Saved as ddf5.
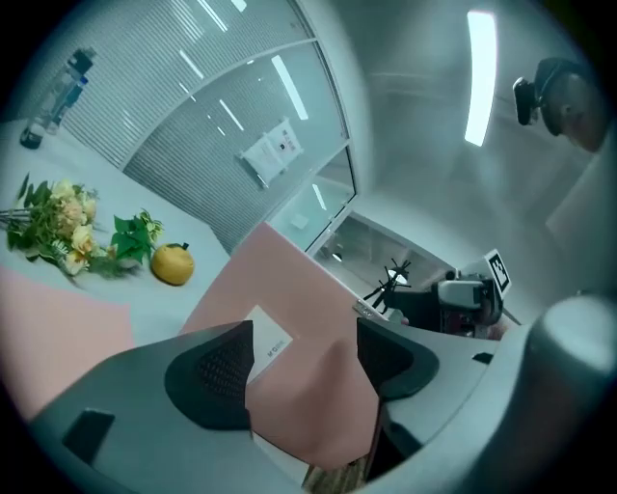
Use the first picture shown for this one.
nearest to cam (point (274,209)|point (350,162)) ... Point (274,209)
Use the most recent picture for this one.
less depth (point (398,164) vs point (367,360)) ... Point (367,360)
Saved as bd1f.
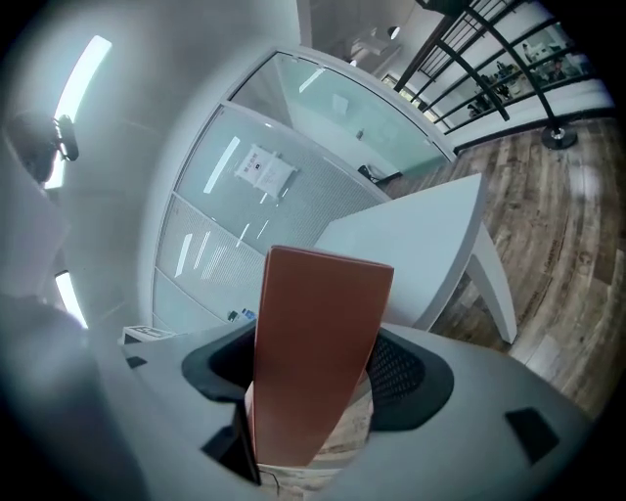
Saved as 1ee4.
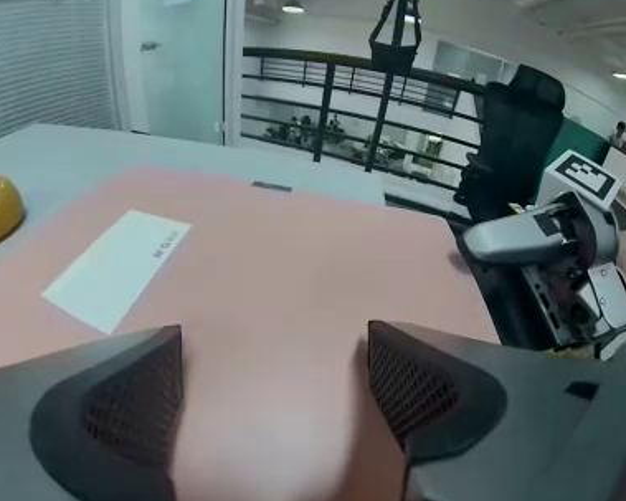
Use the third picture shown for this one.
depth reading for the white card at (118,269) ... 0.1 m
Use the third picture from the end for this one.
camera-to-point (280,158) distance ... 1.1 m
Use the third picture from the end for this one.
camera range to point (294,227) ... 2.4 m
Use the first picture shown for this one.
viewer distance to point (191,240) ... 0.5 m
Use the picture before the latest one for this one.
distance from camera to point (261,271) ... 1.5 m
